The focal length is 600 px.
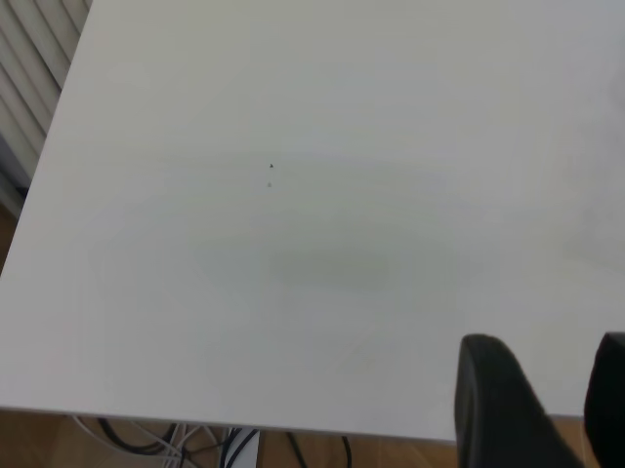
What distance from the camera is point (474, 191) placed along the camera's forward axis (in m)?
0.53

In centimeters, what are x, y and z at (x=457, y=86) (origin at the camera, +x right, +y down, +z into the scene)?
(13.4, -15.1, 58.5)

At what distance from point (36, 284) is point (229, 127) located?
21.6 cm

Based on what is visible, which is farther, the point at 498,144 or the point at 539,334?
the point at 498,144

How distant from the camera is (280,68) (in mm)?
598

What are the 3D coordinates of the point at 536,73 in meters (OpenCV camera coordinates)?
(0.212, -0.164, 0.590)

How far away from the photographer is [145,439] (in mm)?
1022

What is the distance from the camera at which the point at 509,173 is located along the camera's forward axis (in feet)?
1.76

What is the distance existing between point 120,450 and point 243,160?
69.3 centimetres

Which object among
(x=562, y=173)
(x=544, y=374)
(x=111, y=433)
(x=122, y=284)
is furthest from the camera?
(x=111, y=433)

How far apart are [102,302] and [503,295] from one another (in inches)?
12.69

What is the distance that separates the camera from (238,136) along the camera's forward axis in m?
0.56

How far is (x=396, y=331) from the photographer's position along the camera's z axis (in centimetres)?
46.9

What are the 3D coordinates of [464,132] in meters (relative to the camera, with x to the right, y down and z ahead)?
(0.135, -0.102, 0.559)

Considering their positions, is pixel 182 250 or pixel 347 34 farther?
pixel 347 34

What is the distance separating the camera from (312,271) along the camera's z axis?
0.49m

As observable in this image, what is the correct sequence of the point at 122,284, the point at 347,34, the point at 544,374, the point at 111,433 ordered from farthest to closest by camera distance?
the point at 111,433 > the point at 347,34 > the point at 122,284 > the point at 544,374

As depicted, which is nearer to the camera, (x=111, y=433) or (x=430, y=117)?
(x=430, y=117)

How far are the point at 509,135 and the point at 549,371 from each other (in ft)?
0.73

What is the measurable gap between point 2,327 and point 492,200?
41.7 centimetres

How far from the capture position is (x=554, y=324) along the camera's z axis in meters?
0.47

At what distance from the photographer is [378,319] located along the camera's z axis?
1.557 ft

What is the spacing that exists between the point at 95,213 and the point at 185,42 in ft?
0.69
